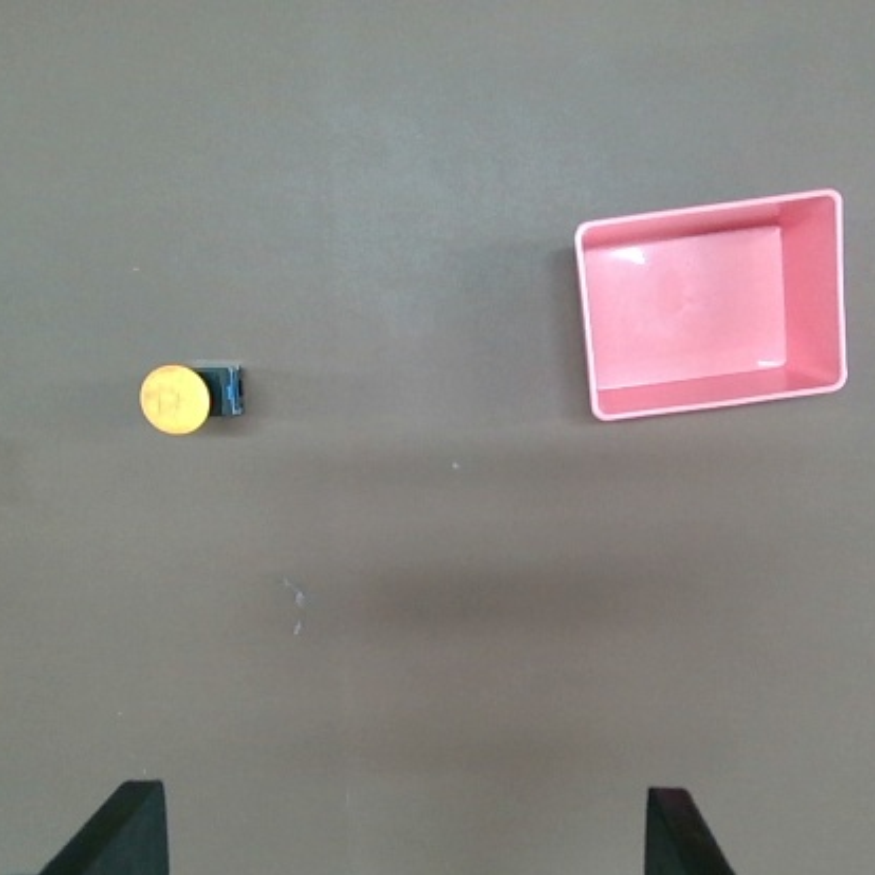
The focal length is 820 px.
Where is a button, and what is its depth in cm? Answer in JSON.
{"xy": [172, 398], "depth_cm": 45.8}
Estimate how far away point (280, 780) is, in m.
0.601
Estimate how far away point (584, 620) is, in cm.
56.9
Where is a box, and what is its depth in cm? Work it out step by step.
Location: (719, 394)
Opposite edges: (584, 323), (842, 290)
Span in pixels = √((842 − 584)² + (323 − 290)²) = 260 px
True span ≈ 15.1 cm
Distance = focal length × true span / span in pixels = 820 × 15.1 / 260 = 47.6 cm
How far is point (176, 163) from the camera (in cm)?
50.1
